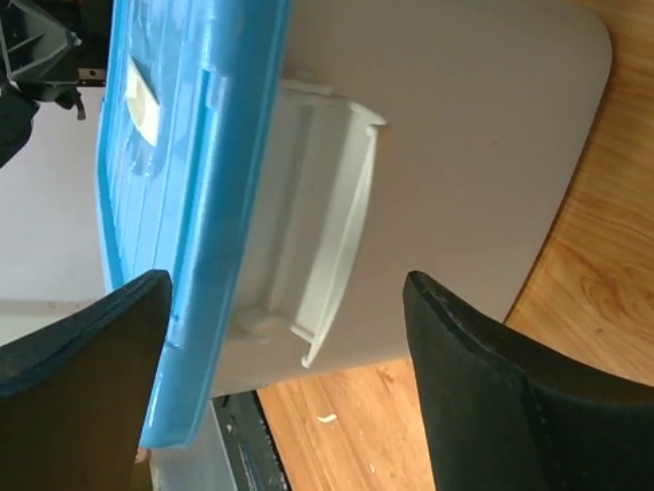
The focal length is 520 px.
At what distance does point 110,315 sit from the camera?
0.103 metres

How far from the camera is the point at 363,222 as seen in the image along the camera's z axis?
14.6cm

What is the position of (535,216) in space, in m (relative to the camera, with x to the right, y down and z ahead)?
(0.099, -0.014, 0.251)

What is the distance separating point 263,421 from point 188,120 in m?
0.481

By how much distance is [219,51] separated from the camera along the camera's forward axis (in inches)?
5.48

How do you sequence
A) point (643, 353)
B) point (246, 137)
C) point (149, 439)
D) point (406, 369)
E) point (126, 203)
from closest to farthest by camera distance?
point (246, 137) < point (149, 439) < point (643, 353) < point (126, 203) < point (406, 369)

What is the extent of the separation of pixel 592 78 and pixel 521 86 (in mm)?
43

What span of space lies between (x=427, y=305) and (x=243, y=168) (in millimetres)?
68

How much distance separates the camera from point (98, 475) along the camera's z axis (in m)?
0.099

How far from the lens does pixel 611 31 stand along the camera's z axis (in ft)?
0.767

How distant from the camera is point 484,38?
193 mm

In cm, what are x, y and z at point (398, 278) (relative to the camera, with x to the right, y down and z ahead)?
(3.0, 1.4, 22.6)

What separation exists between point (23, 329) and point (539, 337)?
0.573m

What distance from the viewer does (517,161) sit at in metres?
0.227

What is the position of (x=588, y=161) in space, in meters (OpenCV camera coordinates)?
(0.122, -0.039, 0.244)

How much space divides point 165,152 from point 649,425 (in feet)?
0.656

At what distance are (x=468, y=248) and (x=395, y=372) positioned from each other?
162 millimetres

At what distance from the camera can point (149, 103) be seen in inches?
9.84

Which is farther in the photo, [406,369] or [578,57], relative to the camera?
[406,369]

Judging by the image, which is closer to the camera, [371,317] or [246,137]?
[246,137]

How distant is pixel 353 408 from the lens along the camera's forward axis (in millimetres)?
422

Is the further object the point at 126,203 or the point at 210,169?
the point at 126,203

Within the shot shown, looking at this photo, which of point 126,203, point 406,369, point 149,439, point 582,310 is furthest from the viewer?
point 406,369
